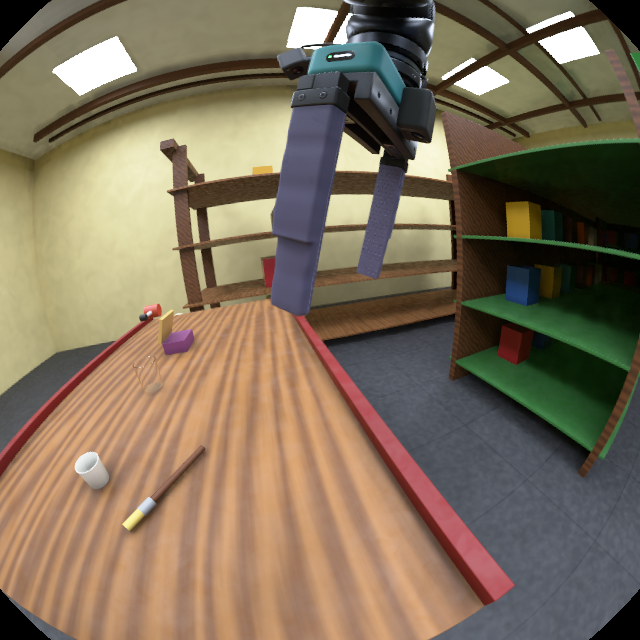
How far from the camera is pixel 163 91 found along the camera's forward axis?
250.2cm

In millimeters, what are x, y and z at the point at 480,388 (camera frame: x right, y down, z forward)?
(1325, 566, 1737)

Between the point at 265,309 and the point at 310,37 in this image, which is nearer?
the point at 265,309

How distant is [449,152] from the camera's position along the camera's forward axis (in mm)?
1404

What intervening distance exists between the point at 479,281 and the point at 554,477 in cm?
152.0

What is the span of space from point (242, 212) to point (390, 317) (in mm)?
3034

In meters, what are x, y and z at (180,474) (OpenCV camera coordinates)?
(-0.237, 0.263, 0.326)

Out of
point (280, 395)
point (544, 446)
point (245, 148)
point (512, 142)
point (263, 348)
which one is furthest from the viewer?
point (245, 148)

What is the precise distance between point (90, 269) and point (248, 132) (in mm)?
3996

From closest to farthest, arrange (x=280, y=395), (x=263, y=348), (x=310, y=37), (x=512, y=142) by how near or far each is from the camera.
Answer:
(x=280, y=395) < (x=263, y=348) < (x=512, y=142) < (x=310, y=37)

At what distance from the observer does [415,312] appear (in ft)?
10.994

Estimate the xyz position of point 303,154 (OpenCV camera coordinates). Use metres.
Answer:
(-0.008, -0.083, 0.107)

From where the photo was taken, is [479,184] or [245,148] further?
[245,148]

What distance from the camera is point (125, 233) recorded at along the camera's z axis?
3.470 metres

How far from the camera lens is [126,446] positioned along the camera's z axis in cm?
38.0

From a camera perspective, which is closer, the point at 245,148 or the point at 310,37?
the point at 310,37

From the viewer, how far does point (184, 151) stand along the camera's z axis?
1.902 meters

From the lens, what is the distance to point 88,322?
362.4cm

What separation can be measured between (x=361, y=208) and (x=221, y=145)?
9.565 ft

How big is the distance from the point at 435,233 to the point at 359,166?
2262 mm

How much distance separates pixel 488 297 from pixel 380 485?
200.1cm

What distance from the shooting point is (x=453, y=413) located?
60.52 inches

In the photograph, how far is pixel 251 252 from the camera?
4232 millimetres
